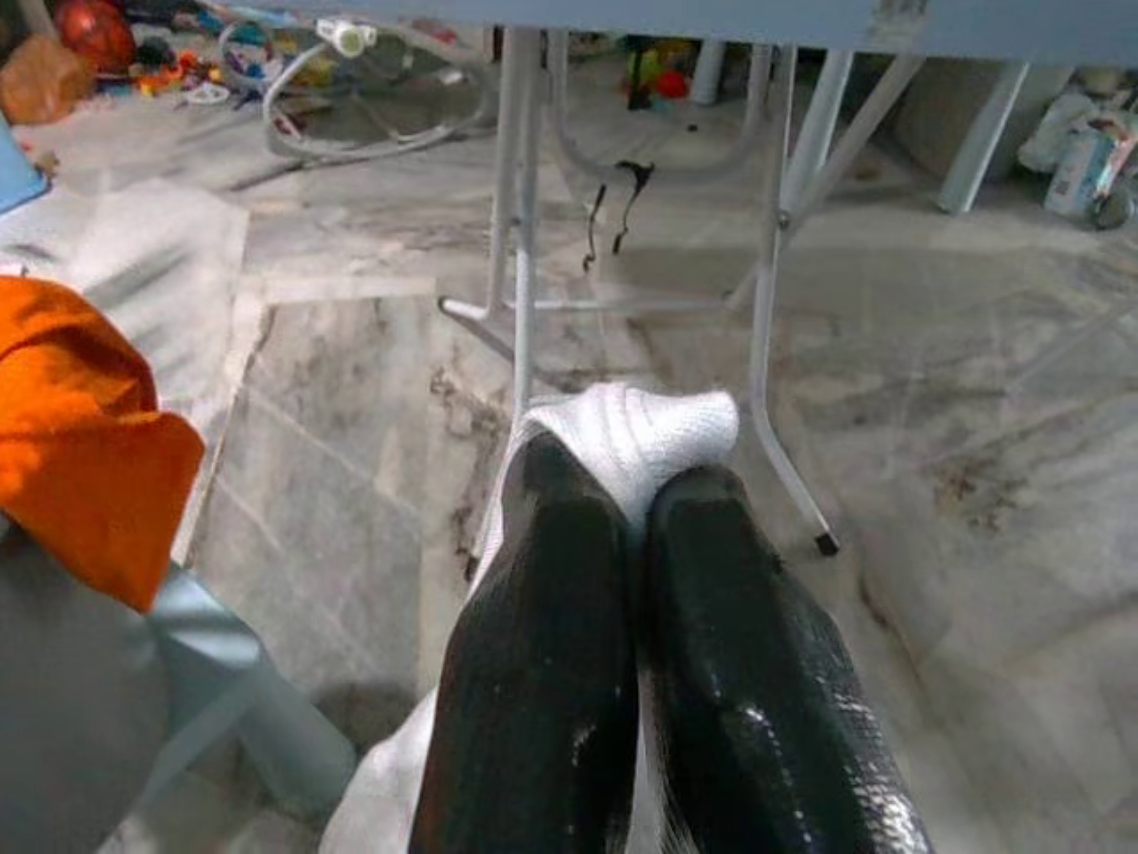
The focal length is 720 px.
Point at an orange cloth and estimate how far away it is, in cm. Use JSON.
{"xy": [96, 467], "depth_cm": 32.8}
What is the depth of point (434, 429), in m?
1.126
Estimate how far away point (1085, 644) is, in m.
0.961
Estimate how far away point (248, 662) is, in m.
0.575
